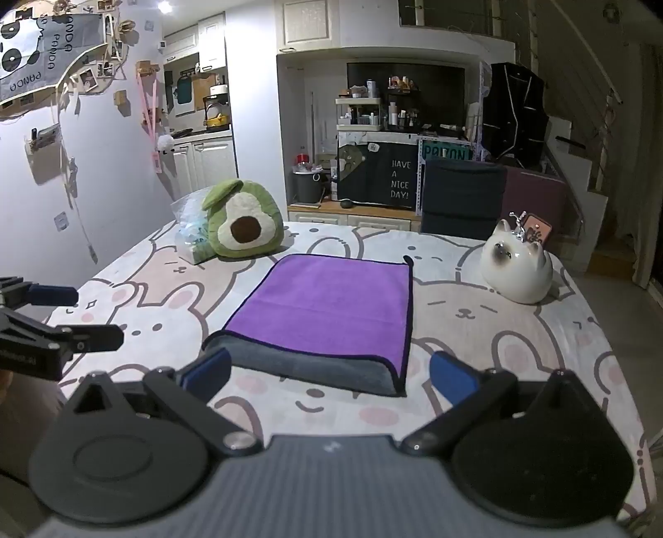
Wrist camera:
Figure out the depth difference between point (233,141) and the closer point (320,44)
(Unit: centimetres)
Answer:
With point (320,44) set to zero depth, point (233,141) sits at 60 centimeters.
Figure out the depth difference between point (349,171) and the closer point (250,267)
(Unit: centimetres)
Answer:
With point (250,267) set to zero depth, point (349,171) sits at 160 centimeters.
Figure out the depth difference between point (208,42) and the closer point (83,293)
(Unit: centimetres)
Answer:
With point (83,293) set to zero depth, point (208,42) sits at 122 centimeters.
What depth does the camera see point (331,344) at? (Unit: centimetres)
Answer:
From the viewpoint of this photo, point (331,344) is 45 centimeters away.
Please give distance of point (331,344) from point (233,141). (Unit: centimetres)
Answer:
The 3D distance between point (331,344) and point (233,141) comes to 232 centimeters.
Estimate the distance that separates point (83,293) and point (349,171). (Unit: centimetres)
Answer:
The Euclidean distance from point (83,293) to point (349,171) measures 203 centimeters.
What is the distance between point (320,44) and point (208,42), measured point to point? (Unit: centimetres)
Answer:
Measured point to point, point (320,44) and point (208,42) are 100 centimeters apart.
